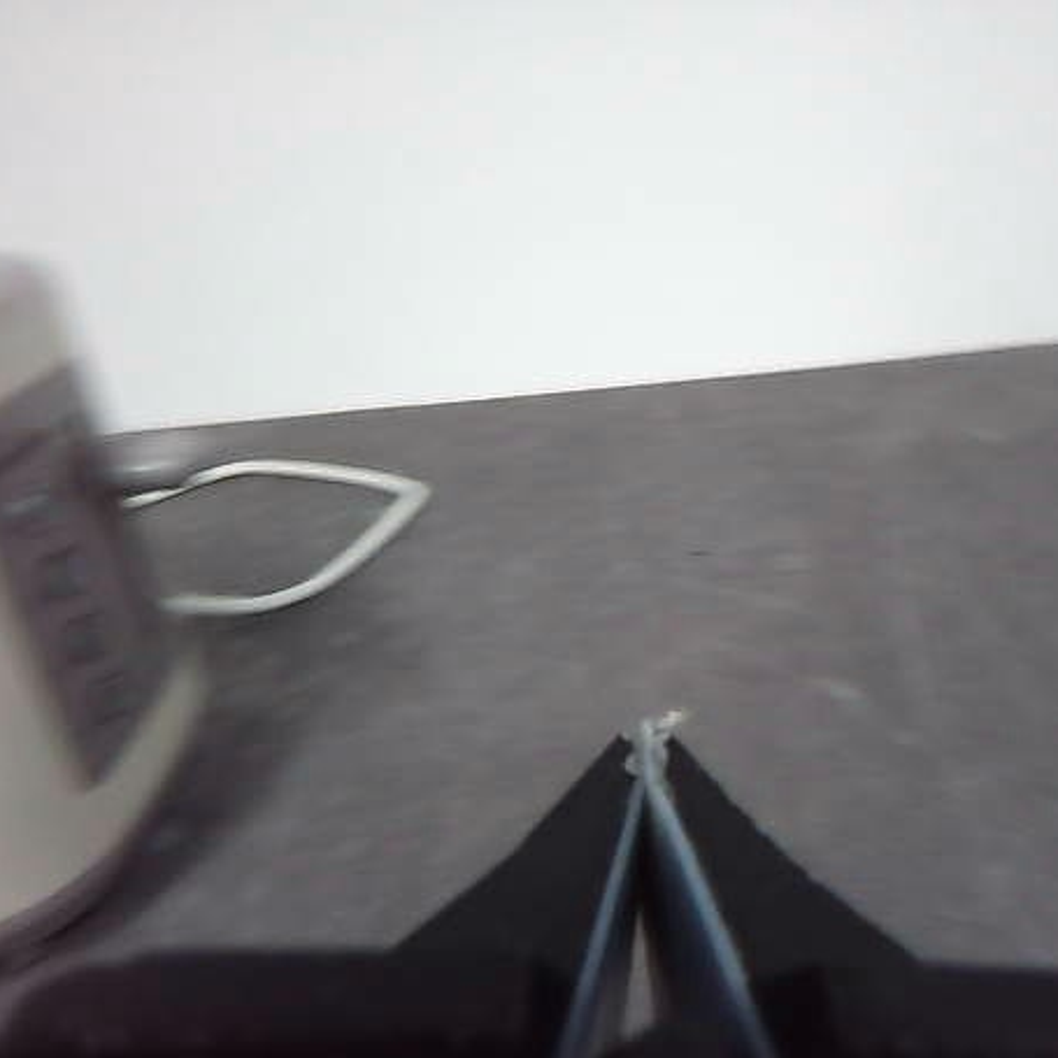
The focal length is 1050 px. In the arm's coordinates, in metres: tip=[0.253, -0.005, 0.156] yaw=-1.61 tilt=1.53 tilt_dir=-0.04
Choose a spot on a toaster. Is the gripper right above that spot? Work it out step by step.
Toaster: pixel (17, 603)
Going straight down, the gripper lands: below the image
Gap right in the image ~ -0.169 m
Gap up in the image ~ 0.135 m
Image right, in the arm's axes = (cos(yaw), sin(yaw)) = (cos(-1.61), sin(-1.61)) = (-0.039, -0.999)
Image up, in the arm's axes = (-sin(yaw), cos(yaw)) = (0.999, -0.039)
Move = gap right * image right + gap up * image up = -0.169 * (-0.039, -0.999) + 0.135 * (0.999, -0.039) = (0.141, 0.164) m
Target = tip + move = (0.253, -0.005) + (0.141, 0.164) = (0.394, 0.159) m
Length of the move = sqrt(0.141**2 + 0.164**2) = 0.216 m
Lined up (within 0.02 m)? 0.216 >= 0.02, so no
